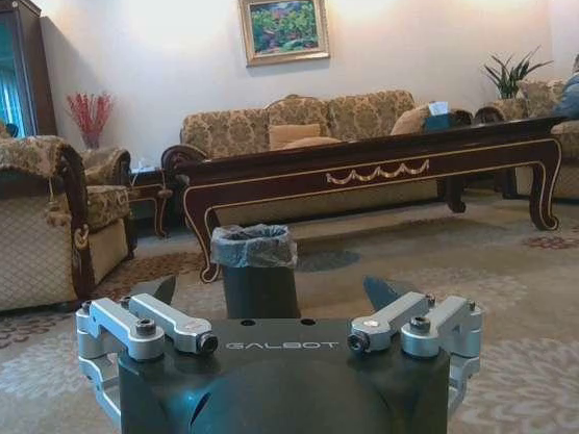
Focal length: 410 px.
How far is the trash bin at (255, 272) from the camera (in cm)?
120.6
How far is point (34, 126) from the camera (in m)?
3.382
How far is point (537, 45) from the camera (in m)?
3.963
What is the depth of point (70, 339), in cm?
129.2
